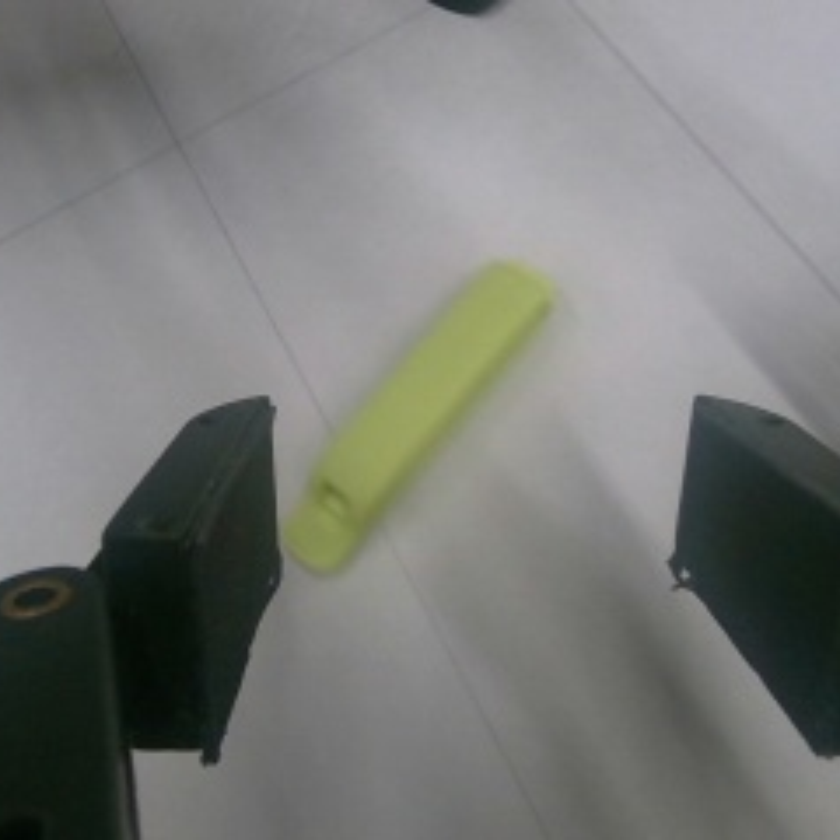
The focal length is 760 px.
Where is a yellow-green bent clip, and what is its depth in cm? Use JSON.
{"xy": [418, 407], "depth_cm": 13.2}
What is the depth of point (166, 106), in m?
0.18
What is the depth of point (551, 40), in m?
0.17
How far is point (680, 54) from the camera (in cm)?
16.1
